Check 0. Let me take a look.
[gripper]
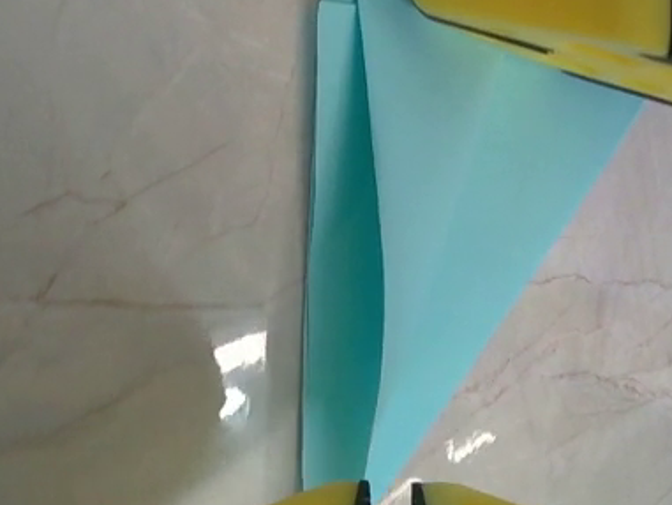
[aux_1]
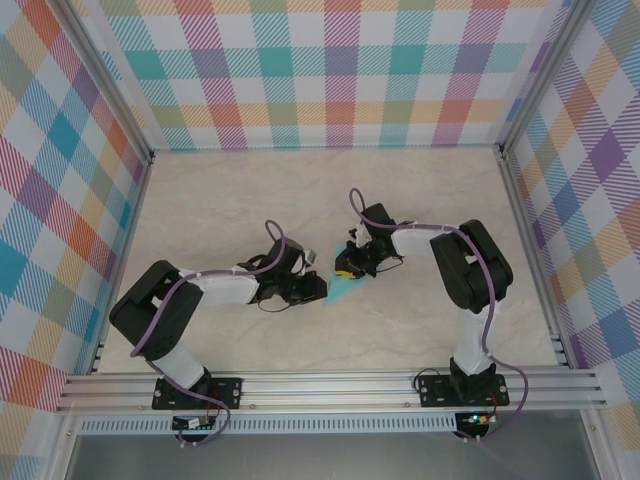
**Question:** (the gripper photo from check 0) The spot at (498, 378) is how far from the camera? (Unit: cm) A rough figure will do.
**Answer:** 14 cm

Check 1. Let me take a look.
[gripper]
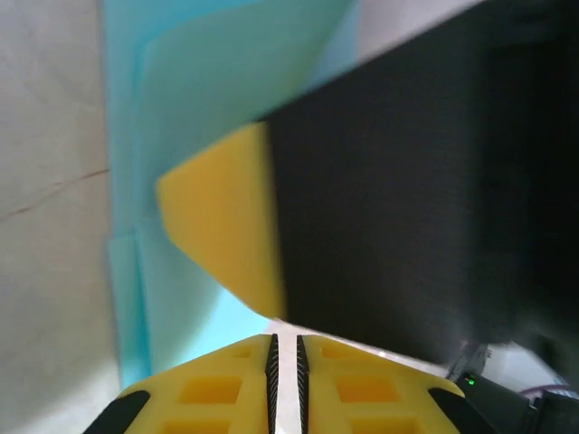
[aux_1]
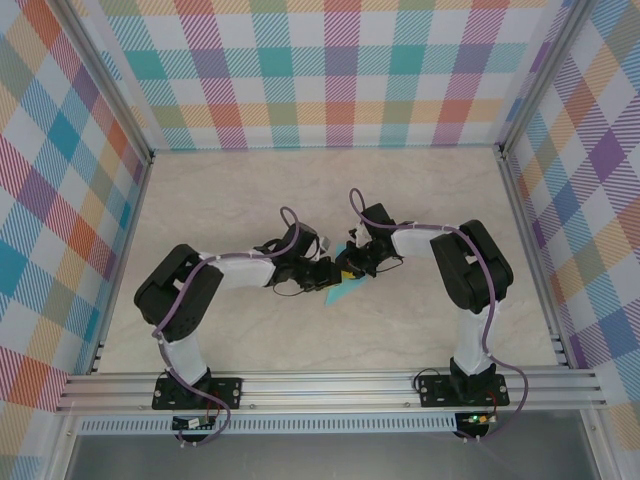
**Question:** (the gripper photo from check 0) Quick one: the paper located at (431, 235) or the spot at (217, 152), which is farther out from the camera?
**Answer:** The paper located at (431, 235)

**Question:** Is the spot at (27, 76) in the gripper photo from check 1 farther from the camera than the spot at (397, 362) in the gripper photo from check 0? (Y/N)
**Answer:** N

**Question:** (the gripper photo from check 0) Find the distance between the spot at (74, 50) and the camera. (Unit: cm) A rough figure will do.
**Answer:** 8 cm

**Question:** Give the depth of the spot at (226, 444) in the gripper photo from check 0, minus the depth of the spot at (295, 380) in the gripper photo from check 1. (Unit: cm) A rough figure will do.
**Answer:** -5 cm

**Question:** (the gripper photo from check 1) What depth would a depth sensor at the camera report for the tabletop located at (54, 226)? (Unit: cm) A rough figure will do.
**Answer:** 8 cm

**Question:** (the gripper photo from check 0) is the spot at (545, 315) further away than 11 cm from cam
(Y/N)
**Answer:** Y

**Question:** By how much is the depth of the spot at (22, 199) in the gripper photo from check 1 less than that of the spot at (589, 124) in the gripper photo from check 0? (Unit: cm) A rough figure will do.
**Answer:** 8 cm

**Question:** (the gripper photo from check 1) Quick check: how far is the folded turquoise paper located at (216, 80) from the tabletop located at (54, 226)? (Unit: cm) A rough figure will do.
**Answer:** 5 cm

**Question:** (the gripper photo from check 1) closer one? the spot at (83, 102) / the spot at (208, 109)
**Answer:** The spot at (83, 102)

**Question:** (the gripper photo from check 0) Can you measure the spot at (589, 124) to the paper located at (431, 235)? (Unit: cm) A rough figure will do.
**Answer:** 5 cm

